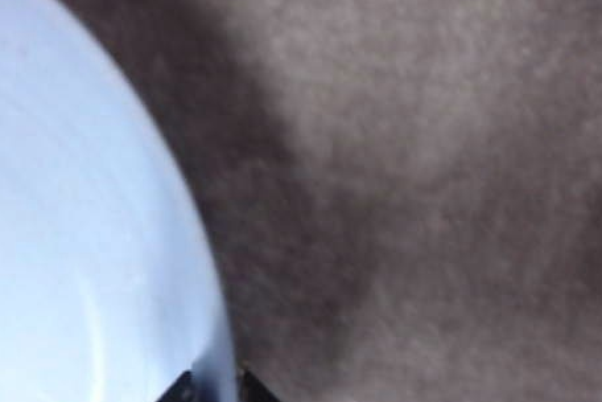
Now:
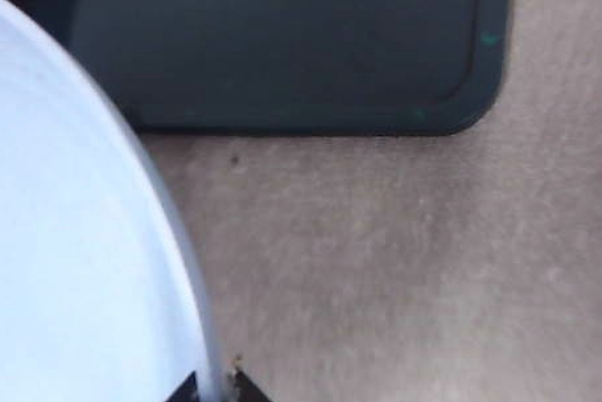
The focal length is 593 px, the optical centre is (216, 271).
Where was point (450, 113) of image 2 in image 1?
out of view
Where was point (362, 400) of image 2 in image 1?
out of view
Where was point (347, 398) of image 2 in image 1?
out of view
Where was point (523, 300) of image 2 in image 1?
out of view
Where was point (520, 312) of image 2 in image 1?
out of view
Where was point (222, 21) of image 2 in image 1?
out of view
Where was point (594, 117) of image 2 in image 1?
out of view
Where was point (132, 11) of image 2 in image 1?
out of view
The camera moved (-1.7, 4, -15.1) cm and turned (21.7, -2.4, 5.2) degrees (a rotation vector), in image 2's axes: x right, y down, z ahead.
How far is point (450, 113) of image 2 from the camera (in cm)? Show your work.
In image 1: out of view, so can't triangulate
Depth ≈ 25.5 cm
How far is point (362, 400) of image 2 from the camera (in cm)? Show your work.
In image 1: out of view, so can't triangulate
Depth ≈ 25.8 cm
